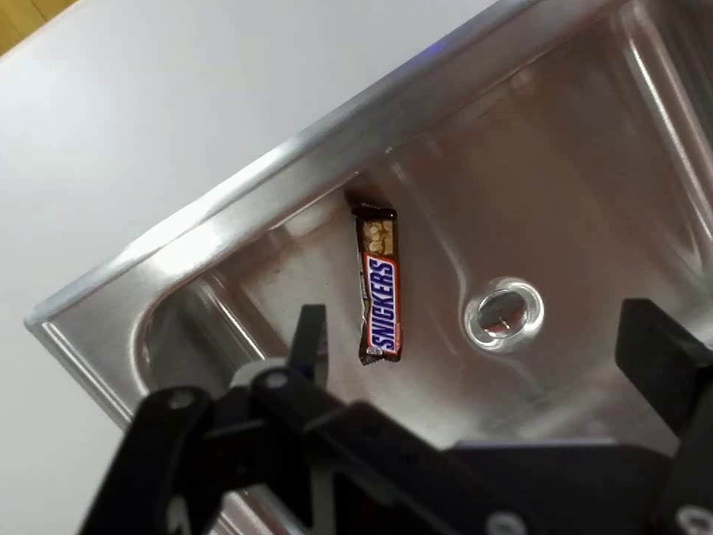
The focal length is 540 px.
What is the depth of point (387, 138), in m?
0.293
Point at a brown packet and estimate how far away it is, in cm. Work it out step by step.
Position in the image: (376, 220)
Edge pixels: (374, 206), (381, 359)
Apparent span = sqrt((381 - 374)^2 + (359 - 206)^2) = 153 px
Physical span ≈ 12.2 cm
Distance from the camera = focal length * physical span / apparent span = 540 * 12.2 / 153 = 43.1 cm
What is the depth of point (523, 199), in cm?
42.6
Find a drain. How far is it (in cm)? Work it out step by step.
Position in the image: (505, 309)
Edge pixels: (474, 343), (536, 289)
Apparent span = sqrt((536 - 474)^2 + (343 - 289)^2) = 82 px
Physical span ≈ 6.8 cm
Distance from the camera = focal length * physical span / apparent span = 540 * 6.8 / 82 = 44.8 cm
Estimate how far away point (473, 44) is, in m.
0.279
